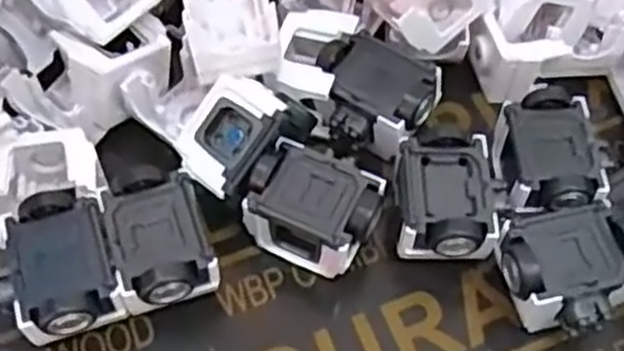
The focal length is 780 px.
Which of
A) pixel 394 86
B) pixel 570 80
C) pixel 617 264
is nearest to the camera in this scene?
pixel 617 264

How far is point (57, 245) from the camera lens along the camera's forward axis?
0.346 m

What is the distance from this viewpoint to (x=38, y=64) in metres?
0.411

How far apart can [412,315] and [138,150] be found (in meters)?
0.174

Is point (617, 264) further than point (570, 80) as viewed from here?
No

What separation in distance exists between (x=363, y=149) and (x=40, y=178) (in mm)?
167

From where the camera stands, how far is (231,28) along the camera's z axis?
41.0cm

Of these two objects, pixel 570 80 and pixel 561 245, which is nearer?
pixel 561 245

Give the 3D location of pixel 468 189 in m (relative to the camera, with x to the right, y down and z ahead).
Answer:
(0.075, 0.007, 0.369)

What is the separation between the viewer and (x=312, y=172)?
0.368 metres

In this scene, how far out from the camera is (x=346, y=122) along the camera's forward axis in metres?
0.399

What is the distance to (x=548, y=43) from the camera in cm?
41.4

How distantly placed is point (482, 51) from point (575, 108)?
0.217 feet

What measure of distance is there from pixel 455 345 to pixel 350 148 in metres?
0.115

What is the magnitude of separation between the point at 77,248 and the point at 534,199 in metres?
0.212

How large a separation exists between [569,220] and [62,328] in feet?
0.760

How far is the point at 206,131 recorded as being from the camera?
37.9 centimetres

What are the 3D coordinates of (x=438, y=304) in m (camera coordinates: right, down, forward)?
(0.062, 0.063, 0.377)

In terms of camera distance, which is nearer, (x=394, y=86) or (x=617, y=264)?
(x=617, y=264)

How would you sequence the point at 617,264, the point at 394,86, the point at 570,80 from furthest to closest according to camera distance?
1. the point at 570,80
2. the point at 394,86
3. the point at 617,264

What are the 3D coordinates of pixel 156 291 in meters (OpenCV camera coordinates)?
(-0.067, 0.050, 0.335)

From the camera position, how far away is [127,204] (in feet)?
1.175

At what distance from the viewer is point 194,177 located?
1.214 feet
